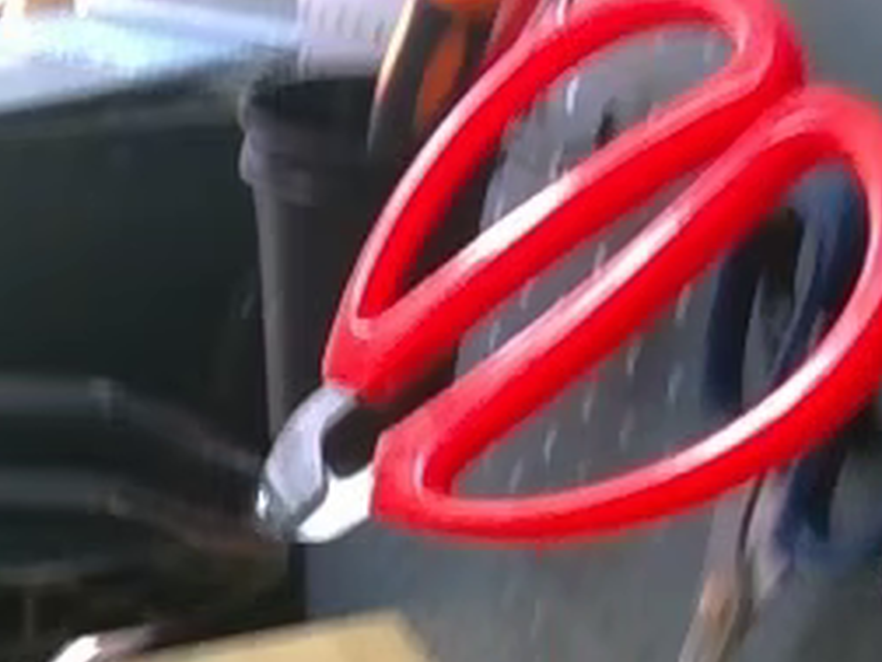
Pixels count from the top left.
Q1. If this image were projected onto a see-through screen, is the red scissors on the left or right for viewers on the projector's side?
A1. right

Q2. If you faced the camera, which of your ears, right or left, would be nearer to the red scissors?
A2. left

